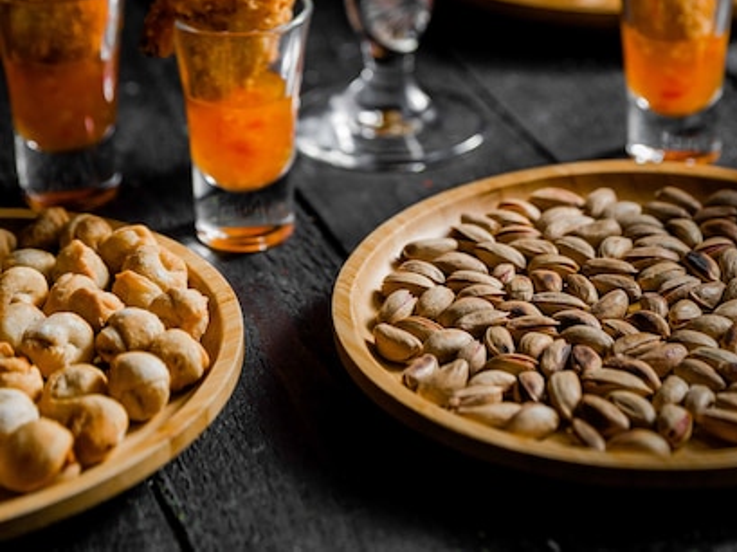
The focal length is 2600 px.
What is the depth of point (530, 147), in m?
0.811
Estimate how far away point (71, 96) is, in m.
0.766
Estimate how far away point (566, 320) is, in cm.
68.8
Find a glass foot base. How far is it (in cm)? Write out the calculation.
Pixel: (386, 132)
Edges: (298, 132), (482, 132)
Apparent size = 482 - 298 = 184 px
Real size: about 5.8 cm
Distance from the camera = focal length * real size / apparent size = 2600 * 5.8 / 184 = 82.0 cm
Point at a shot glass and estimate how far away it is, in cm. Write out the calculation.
Pixel: (244, 128)
Edges: (238, 253), (247, 31)
Apparent size = sqrt((247 - 238)^2 + (253 - 31)^2) = 222 px
Real size: about 6.3 cm
Distance from the camera = focal length * real size / apparent size = 2600 * 6.3 / 222 = 73.8 cm
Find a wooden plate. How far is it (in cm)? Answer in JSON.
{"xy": [609, 15], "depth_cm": 86.6}
